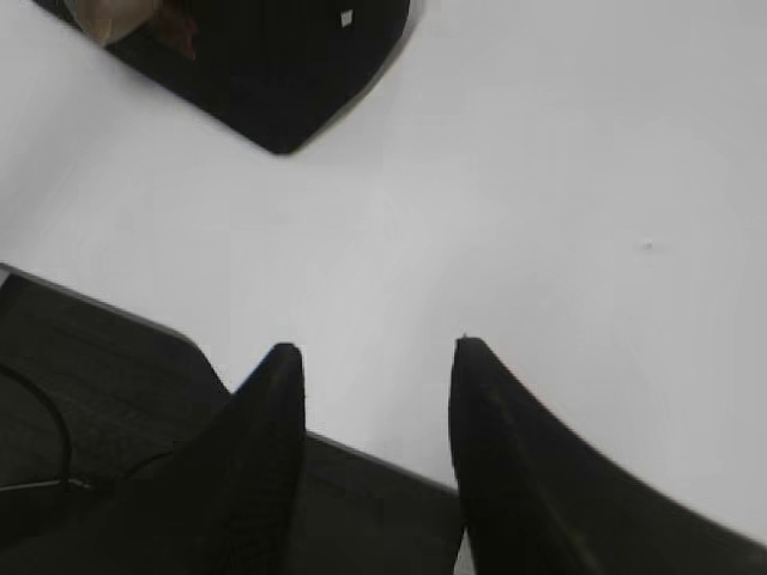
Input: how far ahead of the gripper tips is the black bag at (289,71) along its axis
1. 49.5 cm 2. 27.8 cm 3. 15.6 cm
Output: 2.
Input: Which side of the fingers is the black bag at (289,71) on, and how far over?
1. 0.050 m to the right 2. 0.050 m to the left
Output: 2.
